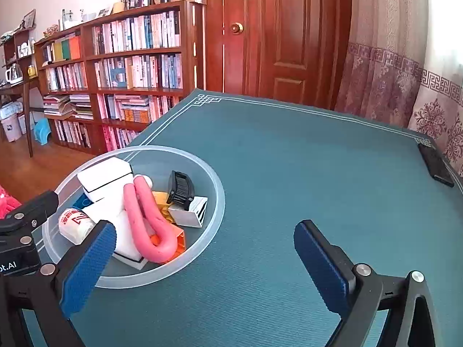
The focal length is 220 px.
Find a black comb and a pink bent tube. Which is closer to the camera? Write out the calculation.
Black comb: at (181, 190), depth ~ 22.9 cm
Pink bent tube: at (167, 231), depth ~ 18.7 cm
Comparison: 18.7 < 22.9
Answer: pink bent tube
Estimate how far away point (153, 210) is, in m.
0.213
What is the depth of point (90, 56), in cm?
131.9
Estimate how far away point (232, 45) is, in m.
1.139
